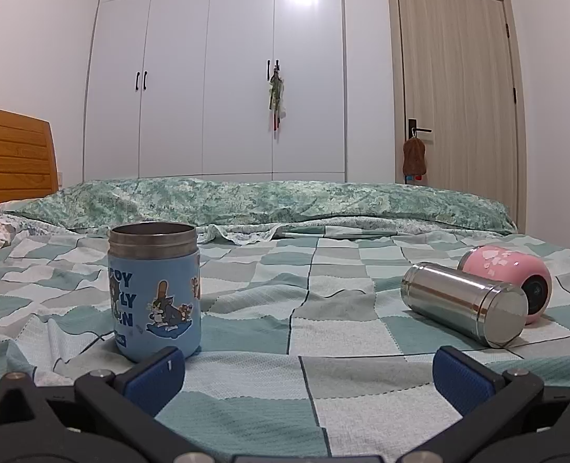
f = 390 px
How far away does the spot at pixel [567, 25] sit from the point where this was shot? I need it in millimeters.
1561 mm
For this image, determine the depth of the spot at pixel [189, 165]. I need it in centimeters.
229.5 cm
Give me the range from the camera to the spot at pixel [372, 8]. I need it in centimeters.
214.3 cm
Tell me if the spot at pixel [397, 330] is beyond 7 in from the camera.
yep
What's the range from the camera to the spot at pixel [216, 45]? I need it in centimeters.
221.3 cm
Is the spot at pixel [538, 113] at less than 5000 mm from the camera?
yep
